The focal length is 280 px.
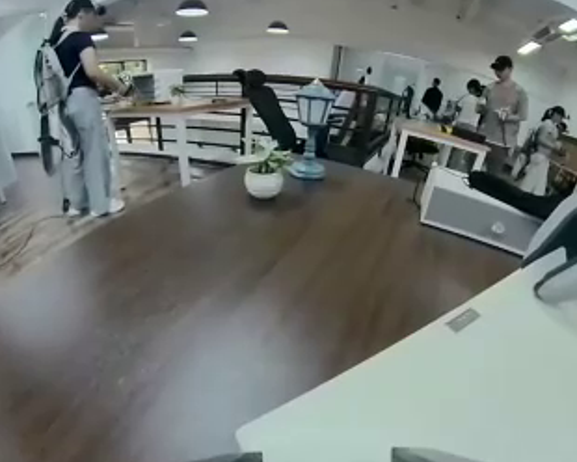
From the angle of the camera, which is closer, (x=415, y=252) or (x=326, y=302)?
(x=326, y=302)

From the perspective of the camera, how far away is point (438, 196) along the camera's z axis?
0.427 meters

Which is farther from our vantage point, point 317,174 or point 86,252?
point 317,174

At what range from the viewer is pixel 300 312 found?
0.251m

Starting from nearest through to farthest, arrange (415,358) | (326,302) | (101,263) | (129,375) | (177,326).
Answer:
(415,358) → (129,375) → (177,326) → (326,302) → (101,263)

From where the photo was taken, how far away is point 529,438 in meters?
0.088

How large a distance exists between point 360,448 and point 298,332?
0.435ft

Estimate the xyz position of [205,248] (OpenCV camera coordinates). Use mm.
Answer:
(-101, 19, 343)

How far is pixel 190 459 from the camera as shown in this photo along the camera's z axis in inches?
5.09

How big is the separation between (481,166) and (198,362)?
2767 millimetres

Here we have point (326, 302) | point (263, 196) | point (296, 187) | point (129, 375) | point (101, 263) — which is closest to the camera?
point (129, 375)

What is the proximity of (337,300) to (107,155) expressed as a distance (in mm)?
2401

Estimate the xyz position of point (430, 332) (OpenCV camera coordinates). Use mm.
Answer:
(89, 60, 152)

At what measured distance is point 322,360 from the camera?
202 millimetres

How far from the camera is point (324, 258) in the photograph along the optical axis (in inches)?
13.20

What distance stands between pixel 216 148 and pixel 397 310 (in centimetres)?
360.3

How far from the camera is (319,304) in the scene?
0.859 feet

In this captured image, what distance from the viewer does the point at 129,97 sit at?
229.2cm

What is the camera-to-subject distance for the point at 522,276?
21.2 cm

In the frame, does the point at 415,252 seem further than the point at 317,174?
No

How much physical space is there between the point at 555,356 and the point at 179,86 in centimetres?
271.3

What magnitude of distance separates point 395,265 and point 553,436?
25.4 centimetres

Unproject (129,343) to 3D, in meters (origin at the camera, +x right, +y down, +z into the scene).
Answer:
(-0.136, 0.087, 0.209)
